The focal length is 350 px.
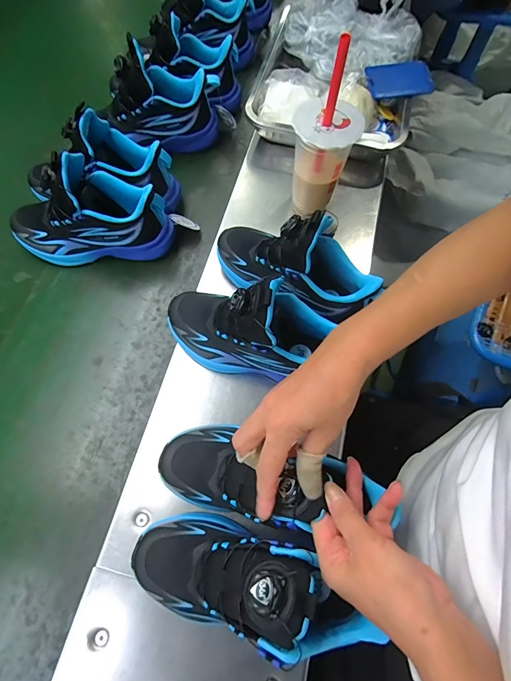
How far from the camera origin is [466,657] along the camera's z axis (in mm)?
203

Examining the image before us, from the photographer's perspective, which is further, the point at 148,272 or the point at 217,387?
the point at 148,272

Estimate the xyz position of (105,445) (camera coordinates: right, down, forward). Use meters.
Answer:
(-0.188, 0.131, 0.433)

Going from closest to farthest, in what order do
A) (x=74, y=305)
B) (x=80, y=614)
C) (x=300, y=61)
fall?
(x=80, y=614) → (x=74, y=305) → (x=300, y=61)

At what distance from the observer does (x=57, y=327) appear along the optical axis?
1.627ft

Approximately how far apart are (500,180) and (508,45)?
40.04 inches

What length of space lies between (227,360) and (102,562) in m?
0.251

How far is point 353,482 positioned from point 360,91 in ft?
2.023

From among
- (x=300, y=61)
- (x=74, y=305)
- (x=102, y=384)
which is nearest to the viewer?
(x=102, y=384)

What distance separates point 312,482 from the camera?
284 millimetres

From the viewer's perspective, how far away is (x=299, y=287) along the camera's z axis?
1.322 feet

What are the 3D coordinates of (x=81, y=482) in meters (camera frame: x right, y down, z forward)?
(-0.210, 0.171, 0.416)

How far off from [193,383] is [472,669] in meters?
0.352

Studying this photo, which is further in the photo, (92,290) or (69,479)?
(92,290)

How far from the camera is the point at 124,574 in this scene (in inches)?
14.21

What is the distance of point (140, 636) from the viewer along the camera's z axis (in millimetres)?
345

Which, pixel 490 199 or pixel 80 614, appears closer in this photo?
pixel 80 614

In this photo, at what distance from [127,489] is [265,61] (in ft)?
2.461

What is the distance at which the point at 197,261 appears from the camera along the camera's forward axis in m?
0.538

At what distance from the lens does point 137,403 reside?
45.4 centimetres

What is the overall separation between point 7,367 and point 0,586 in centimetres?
25.9

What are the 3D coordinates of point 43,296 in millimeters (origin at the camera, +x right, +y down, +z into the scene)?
(-316, -66, 517)

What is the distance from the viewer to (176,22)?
57.8 centimetres
